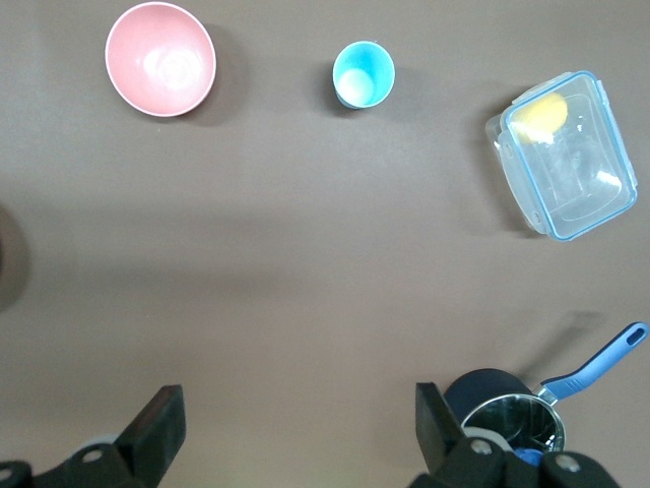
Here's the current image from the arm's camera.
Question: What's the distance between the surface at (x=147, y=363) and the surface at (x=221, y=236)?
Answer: About 238 mm

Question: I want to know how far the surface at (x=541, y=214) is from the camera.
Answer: About 541 mm

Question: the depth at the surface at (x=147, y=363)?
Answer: About 617 mm

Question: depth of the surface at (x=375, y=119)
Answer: About 574 mm

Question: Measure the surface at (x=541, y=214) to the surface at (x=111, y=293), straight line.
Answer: About 640 mm

